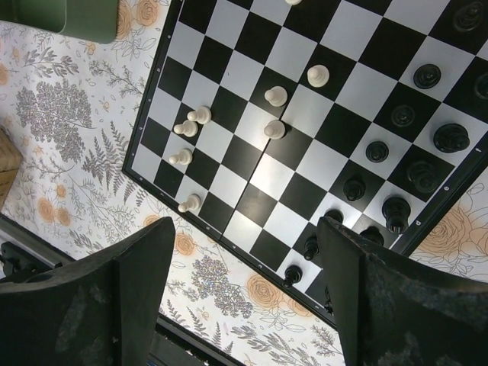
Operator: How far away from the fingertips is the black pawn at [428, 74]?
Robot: 150 millimetres
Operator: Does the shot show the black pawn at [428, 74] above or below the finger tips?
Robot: Above
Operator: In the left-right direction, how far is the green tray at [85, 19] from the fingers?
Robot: Left by 151 millimetres
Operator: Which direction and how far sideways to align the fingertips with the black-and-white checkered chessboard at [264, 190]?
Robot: Right by 18 millimetres
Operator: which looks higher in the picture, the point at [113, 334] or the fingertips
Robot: The fingertips
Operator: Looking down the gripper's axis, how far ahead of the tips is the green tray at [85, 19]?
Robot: 222 millimetres
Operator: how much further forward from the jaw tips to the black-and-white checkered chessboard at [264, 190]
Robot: 89 millimetres
